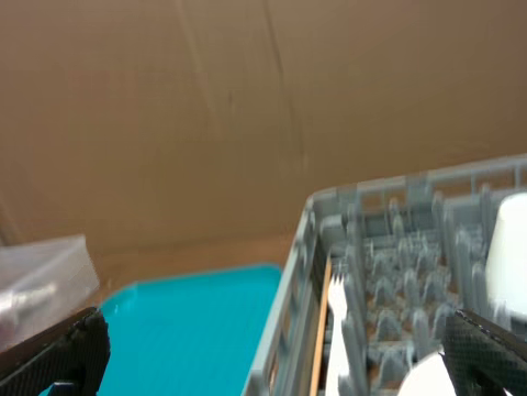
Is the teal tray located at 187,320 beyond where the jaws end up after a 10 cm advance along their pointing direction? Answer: yes
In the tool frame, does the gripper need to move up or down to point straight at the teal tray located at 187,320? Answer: down
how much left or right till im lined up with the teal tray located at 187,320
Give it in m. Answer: left by 0.125
